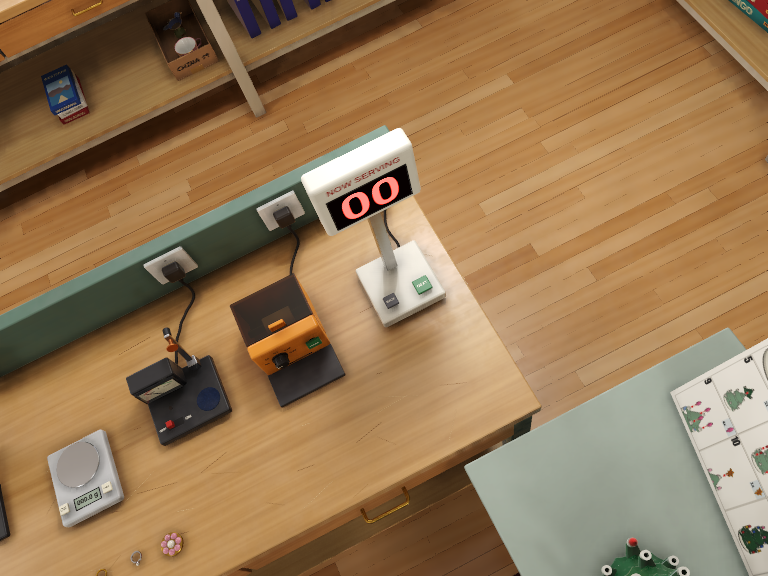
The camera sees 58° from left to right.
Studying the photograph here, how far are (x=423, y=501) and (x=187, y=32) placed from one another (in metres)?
1.952

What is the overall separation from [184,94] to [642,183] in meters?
1.669

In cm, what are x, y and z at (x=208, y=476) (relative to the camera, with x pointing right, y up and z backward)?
(-33.4, -35.9, -131.9)

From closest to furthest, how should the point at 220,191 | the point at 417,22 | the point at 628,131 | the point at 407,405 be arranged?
1. the point at 407,405
2. the point at 628,131
3. the point at 220,191
4. the point at 417,22

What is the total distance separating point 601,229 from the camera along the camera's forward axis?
234.5 centimetres

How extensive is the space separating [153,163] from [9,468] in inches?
64.60

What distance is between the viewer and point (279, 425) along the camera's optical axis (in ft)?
4.391

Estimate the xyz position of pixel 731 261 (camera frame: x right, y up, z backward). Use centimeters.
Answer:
(111.5, 8.5, -222.5)

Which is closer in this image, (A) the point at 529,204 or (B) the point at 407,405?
(B) the point at 407,405

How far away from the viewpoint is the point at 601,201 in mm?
2389

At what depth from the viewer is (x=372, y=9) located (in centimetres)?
262.1

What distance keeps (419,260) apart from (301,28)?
152.2 cm

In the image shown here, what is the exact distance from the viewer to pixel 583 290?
226.5 centimetres

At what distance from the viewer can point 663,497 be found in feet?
3.831

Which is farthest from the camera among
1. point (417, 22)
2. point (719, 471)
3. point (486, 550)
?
point (417, 22)

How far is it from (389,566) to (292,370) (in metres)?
0.929

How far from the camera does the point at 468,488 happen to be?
6.771 ft

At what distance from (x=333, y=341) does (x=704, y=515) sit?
72.9 cm

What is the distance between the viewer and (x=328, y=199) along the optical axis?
109.4cm

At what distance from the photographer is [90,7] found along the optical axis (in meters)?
2.062

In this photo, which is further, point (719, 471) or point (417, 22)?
point (417, 22)

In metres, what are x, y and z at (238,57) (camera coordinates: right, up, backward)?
(-0.526, 0.833, -2.507)

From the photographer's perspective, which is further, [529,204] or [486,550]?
[529,204]
